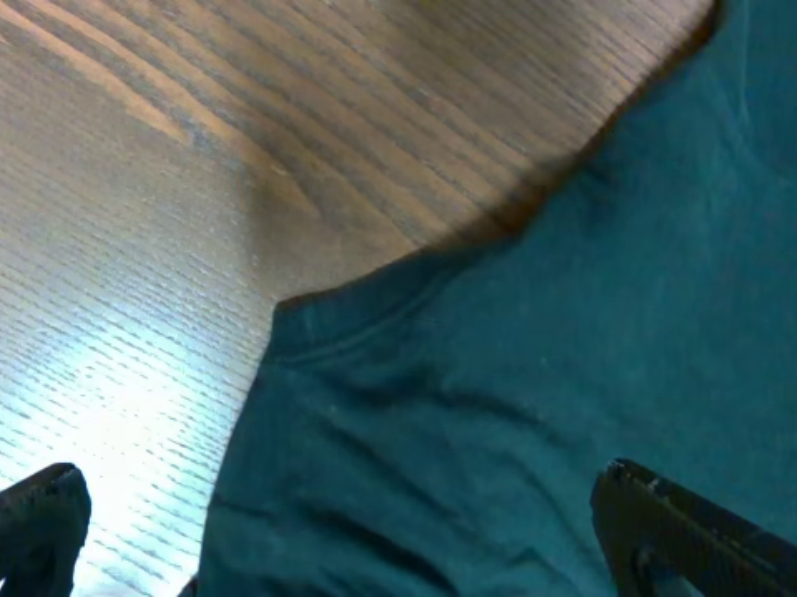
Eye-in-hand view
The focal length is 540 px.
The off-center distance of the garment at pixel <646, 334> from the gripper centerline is 14 centimetres to the right.
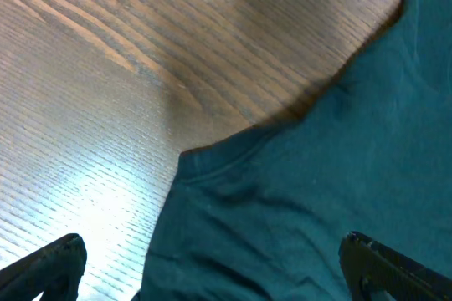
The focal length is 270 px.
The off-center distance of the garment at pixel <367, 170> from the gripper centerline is 14 centimetres to the right.
